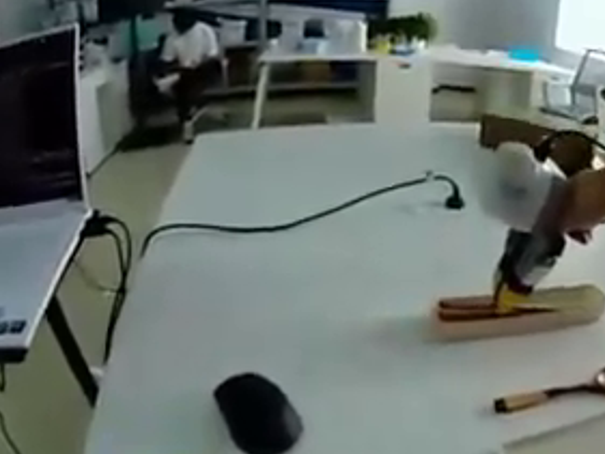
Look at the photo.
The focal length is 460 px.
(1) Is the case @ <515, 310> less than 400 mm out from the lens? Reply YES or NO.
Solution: NO
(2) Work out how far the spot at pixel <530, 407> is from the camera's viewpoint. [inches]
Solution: 15.3
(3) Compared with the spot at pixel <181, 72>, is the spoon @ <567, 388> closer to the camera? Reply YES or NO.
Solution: YES
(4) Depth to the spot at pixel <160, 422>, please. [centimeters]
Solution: 41.7
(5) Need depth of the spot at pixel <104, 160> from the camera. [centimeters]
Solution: 407.0
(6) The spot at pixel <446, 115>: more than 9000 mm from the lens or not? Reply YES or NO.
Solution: NO
